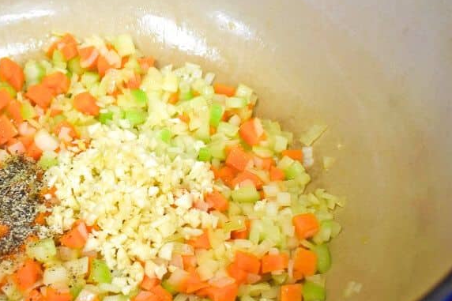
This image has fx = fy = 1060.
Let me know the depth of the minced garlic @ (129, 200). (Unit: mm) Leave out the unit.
349
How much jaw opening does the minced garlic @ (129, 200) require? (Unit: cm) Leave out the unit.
5.2
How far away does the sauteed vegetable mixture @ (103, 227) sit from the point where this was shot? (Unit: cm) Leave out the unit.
34.6
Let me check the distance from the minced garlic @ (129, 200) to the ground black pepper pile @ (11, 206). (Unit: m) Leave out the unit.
0.040
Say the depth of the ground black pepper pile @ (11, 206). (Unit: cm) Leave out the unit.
35.6
